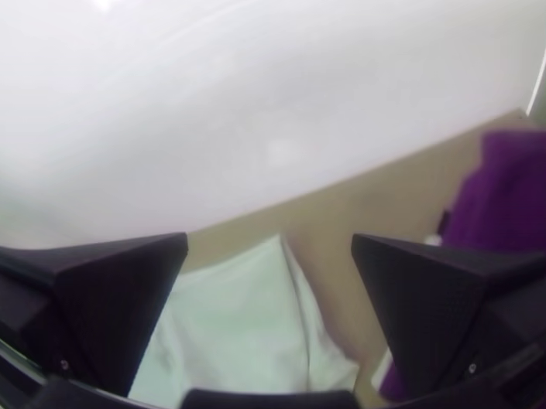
The distance between the lens and the spot at (351, 340) is 9.4 inches.
The camera is separated from the spot at (333, 278) by 10.9 inches.
Of the pair the spot at (440, 25) and the spot at (70, 153), the one farther out is the spot at (70, 153).
Measured from the camera, the spot at (209, 160) is 17.8 inches away.
The distance of the spot at (333, 278) from the spot at (216, 153) is about 11.4 inches.
